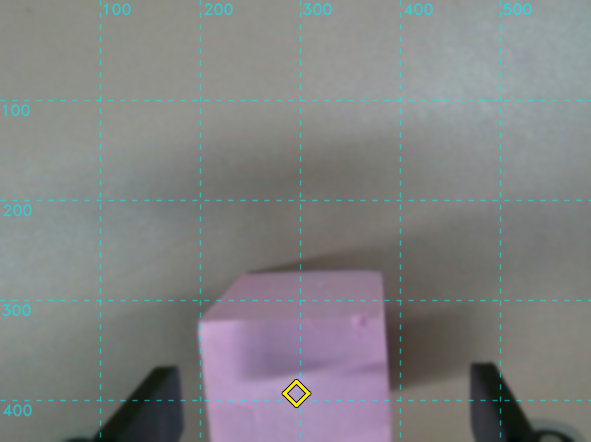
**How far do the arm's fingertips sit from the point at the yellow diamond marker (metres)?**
0.015 m

